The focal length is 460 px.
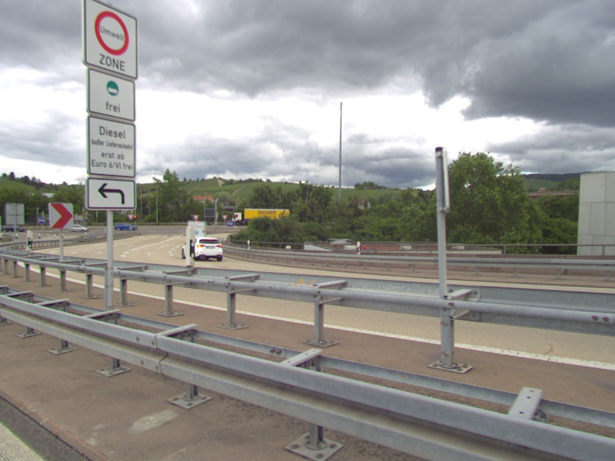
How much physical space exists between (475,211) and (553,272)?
49.0 m

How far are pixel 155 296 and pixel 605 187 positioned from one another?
69.2 meters

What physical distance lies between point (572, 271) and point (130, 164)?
1508 centimetres

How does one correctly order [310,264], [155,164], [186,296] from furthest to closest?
[310,264] → [186,296] → [155,164]

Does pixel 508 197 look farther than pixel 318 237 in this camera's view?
No

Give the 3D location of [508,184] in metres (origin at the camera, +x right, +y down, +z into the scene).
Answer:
(25.25, -5.61, 59.20)

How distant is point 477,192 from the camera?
59626mm

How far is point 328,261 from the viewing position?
2446 centimetres

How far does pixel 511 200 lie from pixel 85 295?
59.2 metres

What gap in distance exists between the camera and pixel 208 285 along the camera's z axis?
6247 millimetres

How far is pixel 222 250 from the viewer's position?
26403 mm

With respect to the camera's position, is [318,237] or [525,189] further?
[318,237]

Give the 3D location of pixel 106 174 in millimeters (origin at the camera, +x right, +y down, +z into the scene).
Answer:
(-2627, -715, 5824)

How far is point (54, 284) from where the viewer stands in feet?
33.0

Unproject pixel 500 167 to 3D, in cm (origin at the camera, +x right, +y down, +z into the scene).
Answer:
(2550, -806, 6194)

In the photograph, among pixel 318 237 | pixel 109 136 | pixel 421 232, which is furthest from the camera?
pixel 318 237

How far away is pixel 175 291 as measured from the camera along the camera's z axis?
32.5ft

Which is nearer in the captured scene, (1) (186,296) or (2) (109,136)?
(2) (109,136)

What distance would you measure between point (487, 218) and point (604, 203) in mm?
16678

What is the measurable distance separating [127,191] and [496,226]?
7046 centimetres

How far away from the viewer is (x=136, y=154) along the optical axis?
6.24 meters

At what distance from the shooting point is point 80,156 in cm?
558

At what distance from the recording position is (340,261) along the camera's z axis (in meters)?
21.6
